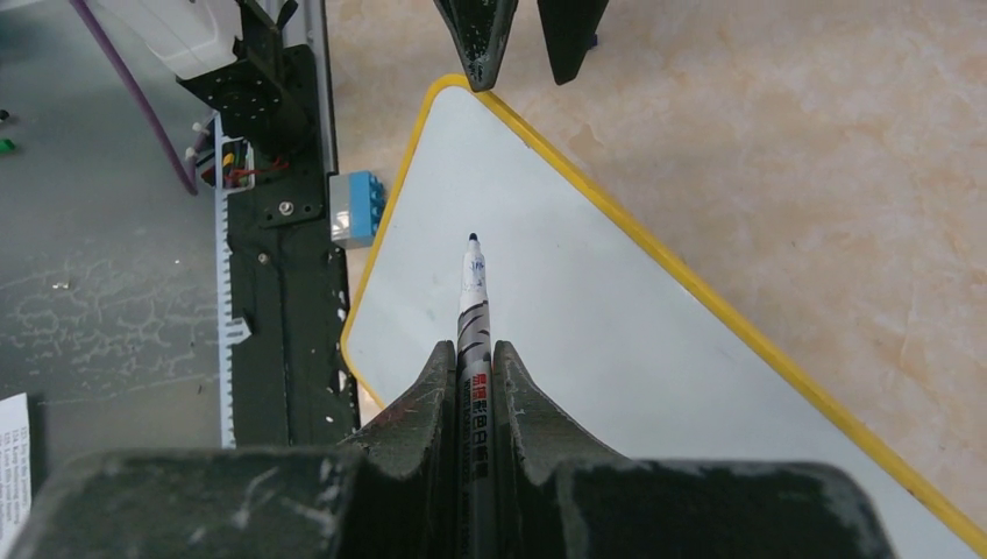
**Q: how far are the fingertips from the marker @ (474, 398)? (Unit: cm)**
4.7 centimetres

